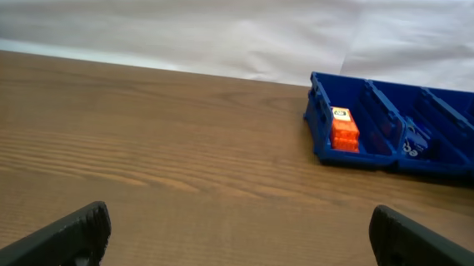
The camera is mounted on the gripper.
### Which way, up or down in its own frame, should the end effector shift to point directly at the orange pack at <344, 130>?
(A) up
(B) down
(B) down

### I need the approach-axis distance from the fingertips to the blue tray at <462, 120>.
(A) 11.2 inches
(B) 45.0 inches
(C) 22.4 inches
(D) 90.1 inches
(A) 11.2 inches

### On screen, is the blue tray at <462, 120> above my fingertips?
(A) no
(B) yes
(B) yes

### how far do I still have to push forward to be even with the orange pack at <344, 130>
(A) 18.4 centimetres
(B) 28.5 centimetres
(B) 28.5 centimetres

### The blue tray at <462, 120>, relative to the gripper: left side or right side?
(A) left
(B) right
(B) right

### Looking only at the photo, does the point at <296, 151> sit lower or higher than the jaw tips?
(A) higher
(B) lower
(A) higher

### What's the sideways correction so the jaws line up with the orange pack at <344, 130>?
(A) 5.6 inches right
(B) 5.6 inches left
(A) 5.6 inches right

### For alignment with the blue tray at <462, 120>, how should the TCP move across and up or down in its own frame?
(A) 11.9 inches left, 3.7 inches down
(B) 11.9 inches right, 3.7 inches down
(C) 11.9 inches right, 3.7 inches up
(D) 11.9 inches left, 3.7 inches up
(B) 11.9 inches right, 3.7 inches down

